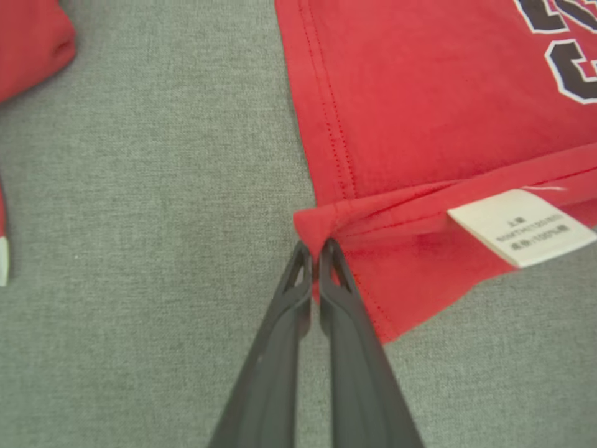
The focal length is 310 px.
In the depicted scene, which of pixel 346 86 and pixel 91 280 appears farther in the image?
pixel 346 86

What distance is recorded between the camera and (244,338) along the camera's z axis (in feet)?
0.390

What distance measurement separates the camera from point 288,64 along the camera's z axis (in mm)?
136

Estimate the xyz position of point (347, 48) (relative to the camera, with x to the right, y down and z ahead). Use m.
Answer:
(0.024, -0.085, 0.144)

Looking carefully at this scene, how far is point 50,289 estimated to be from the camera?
11.8 cm

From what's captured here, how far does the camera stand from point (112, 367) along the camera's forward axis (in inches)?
4.57

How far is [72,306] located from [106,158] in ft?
0.195

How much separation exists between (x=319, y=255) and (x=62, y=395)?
111 mm

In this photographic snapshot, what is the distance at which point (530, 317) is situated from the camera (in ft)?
0.412

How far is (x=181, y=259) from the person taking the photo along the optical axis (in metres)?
0.121

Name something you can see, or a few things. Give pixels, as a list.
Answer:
- white care label (521, 228)

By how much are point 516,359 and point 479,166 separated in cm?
8.5

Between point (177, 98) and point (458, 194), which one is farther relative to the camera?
point (177, 98)

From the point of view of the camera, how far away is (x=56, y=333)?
116 millimetres

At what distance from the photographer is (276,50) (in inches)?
5.47

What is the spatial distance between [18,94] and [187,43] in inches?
3.01

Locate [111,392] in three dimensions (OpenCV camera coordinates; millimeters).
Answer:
(-70, 63, 115)
